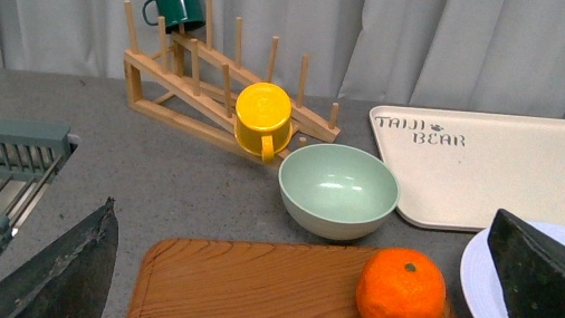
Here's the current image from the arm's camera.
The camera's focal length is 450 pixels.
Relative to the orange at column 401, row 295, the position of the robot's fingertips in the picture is higher.
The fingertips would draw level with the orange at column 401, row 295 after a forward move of 170mm.
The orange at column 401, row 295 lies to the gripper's right.
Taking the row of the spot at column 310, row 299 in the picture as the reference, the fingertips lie above it.
